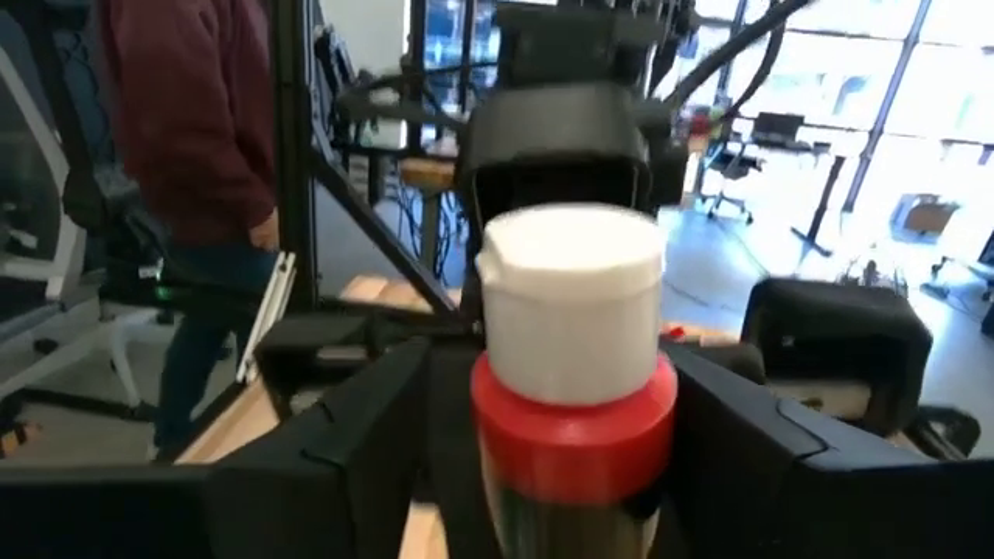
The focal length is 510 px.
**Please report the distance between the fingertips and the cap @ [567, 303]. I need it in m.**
~0.049 metres

